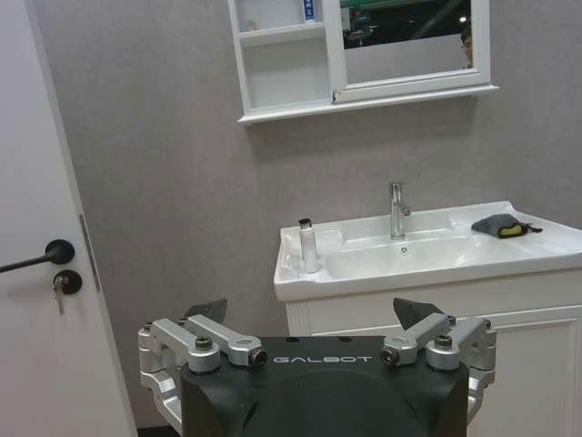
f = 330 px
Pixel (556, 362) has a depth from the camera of 80.3 centimetres.
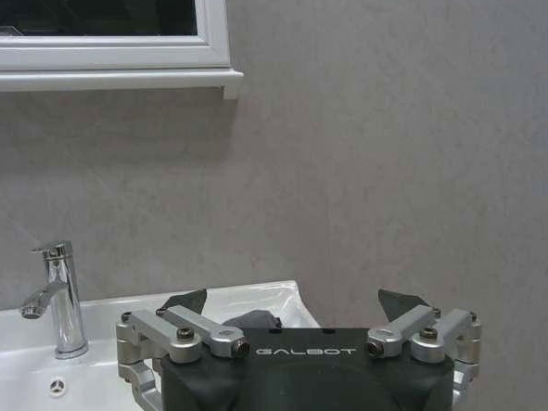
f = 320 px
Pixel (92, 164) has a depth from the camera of 58.2 centimetres.
